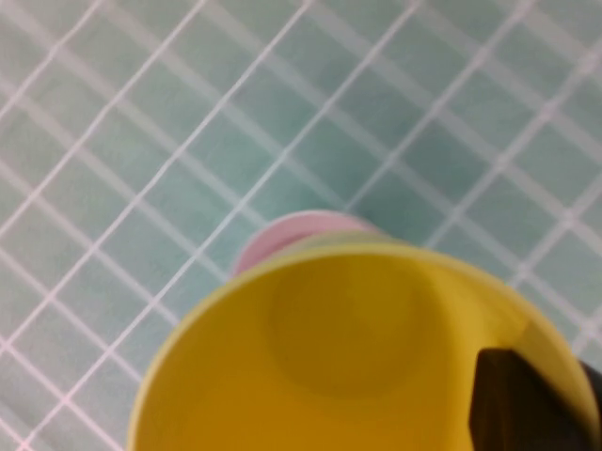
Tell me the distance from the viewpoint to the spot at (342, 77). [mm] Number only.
332

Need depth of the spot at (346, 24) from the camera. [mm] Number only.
332

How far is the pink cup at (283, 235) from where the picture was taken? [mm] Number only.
230

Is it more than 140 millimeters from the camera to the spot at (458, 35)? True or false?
True.

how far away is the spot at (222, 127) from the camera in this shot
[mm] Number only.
336

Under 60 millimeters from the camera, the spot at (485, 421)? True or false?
False.

